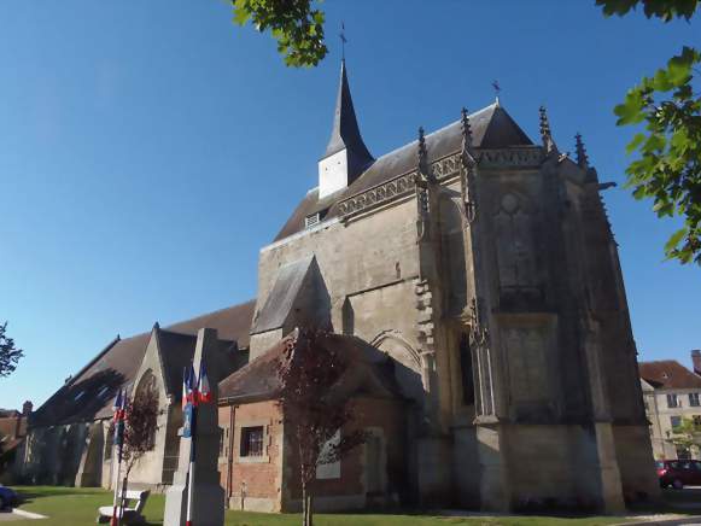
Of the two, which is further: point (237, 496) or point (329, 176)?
point (329, 176)

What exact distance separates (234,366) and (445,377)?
527 inches

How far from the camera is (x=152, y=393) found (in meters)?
21.5

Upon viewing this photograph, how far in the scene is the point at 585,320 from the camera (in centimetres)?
1779

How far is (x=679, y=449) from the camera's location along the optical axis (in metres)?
44.9

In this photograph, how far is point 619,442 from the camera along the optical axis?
19084 millimetres

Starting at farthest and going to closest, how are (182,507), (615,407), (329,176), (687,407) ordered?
(687,407) > (329,176) > (615,407) > (182,507)

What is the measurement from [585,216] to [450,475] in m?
11.1

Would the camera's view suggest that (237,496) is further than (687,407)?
No

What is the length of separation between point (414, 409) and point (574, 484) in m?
5.41

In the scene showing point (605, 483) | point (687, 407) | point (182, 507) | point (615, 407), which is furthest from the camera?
point (687, 407)

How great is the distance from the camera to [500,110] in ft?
76.2

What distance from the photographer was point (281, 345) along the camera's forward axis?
66.3ft

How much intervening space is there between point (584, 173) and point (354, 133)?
13.3m

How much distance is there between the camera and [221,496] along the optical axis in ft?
34.1

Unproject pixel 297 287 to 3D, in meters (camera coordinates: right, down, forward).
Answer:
(-2.37, 1.11, 25.00)

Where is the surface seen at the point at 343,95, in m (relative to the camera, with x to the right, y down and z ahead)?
(-0.42, -9.73, 32.53)

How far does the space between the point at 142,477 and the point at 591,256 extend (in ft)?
71.6

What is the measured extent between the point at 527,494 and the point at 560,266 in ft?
24.3

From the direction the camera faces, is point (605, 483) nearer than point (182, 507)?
No

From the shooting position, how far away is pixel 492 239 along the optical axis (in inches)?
757

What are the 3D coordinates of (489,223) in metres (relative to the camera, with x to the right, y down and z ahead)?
(4.82, -1.36, 19.40)

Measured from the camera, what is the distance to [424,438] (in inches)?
716
